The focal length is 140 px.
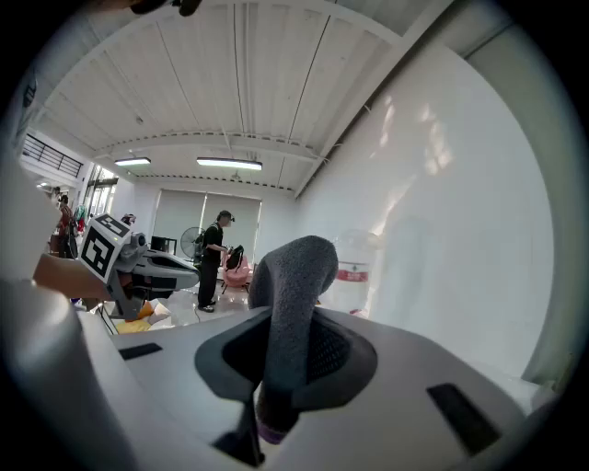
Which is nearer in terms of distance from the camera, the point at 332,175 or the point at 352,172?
the point at 352,172

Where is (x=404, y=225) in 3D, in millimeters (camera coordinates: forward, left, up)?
(767, -726, 68)

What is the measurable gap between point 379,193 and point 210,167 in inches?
147.22

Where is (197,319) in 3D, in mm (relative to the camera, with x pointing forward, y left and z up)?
(1586, 1372, -1198)

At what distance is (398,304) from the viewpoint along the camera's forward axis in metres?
0.70

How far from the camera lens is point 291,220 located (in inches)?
161.67

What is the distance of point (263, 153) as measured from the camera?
245.6cm

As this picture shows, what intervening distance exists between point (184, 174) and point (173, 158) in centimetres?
87.7

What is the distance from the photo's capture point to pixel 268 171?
3.15 m

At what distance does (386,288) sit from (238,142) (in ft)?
9.05

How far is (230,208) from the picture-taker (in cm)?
392.5

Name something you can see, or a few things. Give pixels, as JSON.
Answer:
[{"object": "cloth", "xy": [294, 276]}]

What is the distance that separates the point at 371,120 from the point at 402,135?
59.8 centimetres

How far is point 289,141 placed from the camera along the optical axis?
209.9cm

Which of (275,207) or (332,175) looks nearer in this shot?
(332,175)

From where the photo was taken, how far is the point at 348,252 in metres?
0.74

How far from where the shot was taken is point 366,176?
3.980ft

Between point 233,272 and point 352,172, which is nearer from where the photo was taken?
point 352,172
